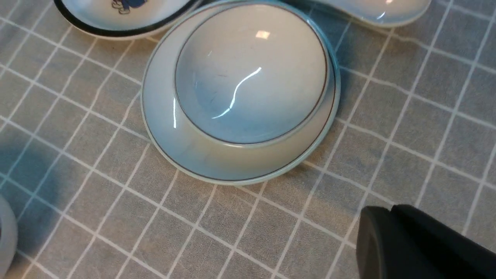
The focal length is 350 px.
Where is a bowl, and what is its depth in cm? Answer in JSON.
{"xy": [254, 66], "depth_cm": 33.1}
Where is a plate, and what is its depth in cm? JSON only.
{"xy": [224, 165], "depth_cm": 30.6}
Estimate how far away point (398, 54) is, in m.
0.325
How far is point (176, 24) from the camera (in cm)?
34.2
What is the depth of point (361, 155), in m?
0.305
